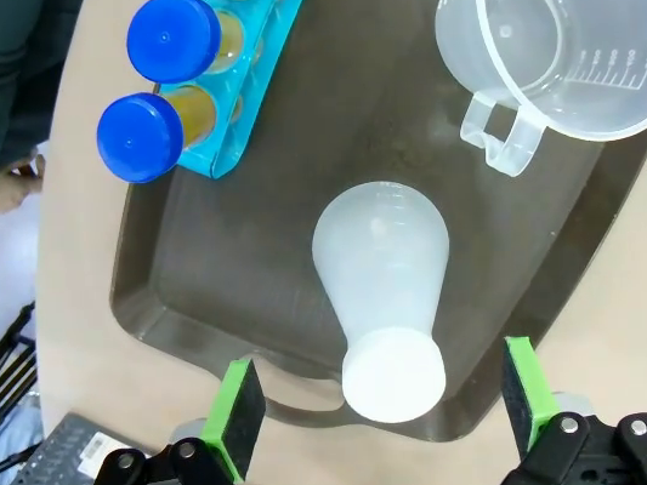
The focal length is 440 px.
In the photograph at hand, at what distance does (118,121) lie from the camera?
0.487 feet

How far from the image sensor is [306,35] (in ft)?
0.773

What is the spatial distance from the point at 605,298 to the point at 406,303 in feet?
0.723

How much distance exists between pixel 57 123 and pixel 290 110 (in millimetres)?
173

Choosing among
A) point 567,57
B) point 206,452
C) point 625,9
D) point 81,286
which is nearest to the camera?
point 206,452

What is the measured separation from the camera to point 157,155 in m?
0.155

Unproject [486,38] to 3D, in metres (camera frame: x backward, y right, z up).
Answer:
(-0.128, 0.053, 0.068)

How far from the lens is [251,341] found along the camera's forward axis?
32.1 cm

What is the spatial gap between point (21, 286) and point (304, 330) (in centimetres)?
161.4

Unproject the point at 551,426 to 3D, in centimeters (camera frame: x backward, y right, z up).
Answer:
(-9.0, 5.4, -4.4)

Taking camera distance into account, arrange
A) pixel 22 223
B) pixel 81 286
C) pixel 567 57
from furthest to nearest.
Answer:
pixel 22 223 → pixel 81 286 → pixel 567 57

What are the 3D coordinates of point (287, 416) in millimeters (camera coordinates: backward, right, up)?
(-303, -27, -126)

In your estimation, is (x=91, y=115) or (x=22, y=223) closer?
(x=91, y=115)

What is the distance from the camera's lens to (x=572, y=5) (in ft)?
0.693

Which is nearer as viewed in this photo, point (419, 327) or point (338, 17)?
point (419, 327)

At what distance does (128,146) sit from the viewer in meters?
0.153

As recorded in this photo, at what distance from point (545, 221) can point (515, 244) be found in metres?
0.026

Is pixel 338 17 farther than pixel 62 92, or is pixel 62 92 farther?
pixel 62 92

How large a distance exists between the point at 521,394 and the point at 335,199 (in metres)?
0.178

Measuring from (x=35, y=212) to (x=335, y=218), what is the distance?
145.8 cm

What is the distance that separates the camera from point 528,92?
232 millimetres

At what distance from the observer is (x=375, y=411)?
0.513ft

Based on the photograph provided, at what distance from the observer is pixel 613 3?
0.158 m
